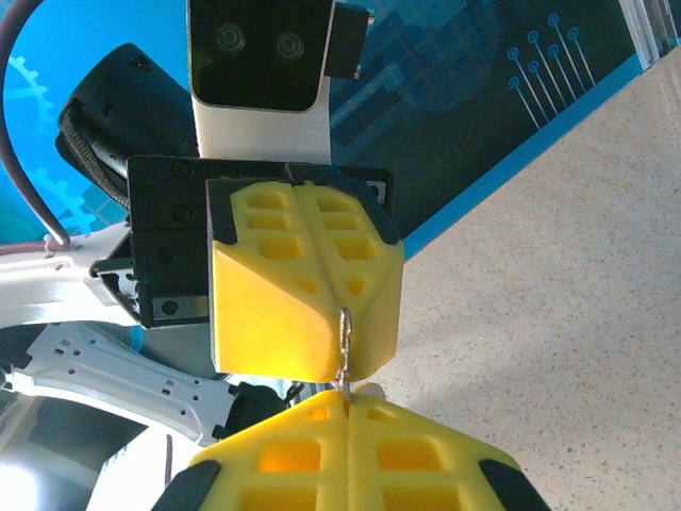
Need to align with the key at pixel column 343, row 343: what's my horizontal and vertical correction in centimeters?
left: 0.1 cm / up: 1.9 cm
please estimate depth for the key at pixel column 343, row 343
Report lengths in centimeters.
8.5 cm
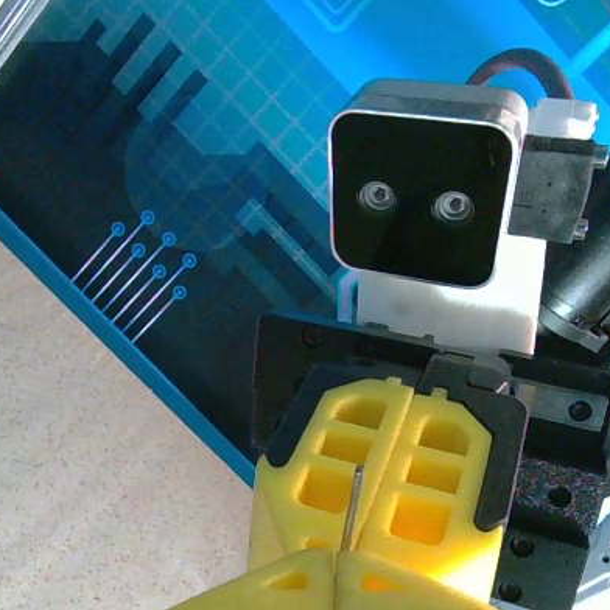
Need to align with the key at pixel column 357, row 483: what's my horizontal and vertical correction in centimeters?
right: 0.4 cm / up: 0.1 cm
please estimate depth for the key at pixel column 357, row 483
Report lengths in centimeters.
11.3 cm
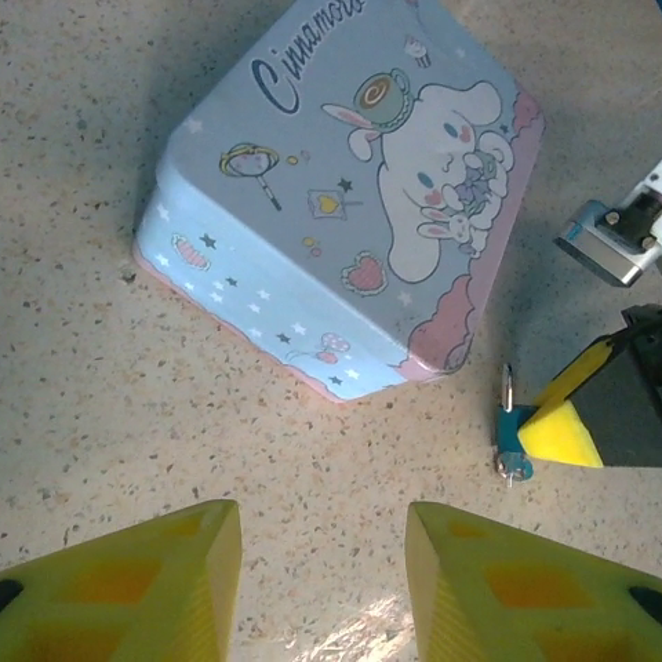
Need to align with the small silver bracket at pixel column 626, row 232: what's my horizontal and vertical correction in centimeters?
right: 13.5 cm / up: 0.4 cm
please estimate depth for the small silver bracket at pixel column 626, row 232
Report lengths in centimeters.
23.8 cm
